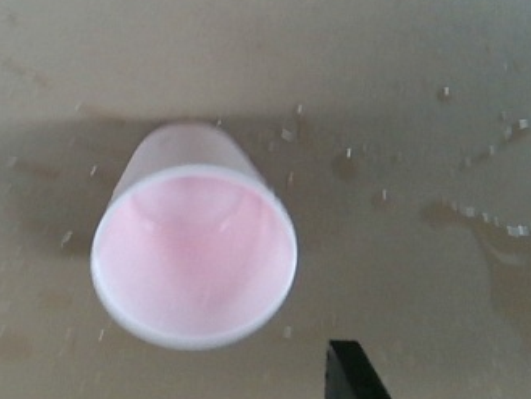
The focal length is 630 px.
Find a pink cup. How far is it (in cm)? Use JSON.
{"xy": [179, 226], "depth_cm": 32.1}
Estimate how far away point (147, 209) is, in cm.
31.8
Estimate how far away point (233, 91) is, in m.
0.301
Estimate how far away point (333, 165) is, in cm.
31.7
